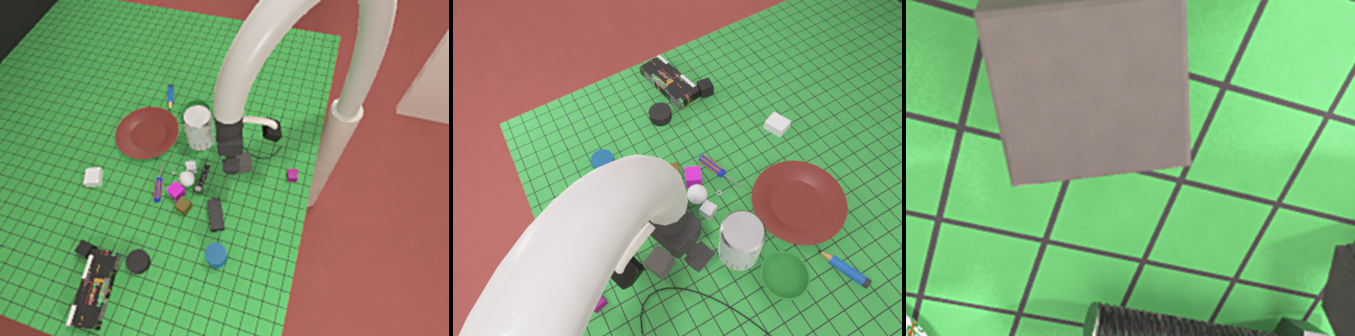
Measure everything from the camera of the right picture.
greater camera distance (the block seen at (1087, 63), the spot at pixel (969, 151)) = spot at pixel (969, 151)
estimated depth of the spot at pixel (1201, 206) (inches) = 7
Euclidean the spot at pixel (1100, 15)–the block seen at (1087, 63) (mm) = 10
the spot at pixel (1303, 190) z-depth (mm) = 185
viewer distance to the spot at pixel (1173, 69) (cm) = 11
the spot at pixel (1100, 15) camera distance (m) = 0.11
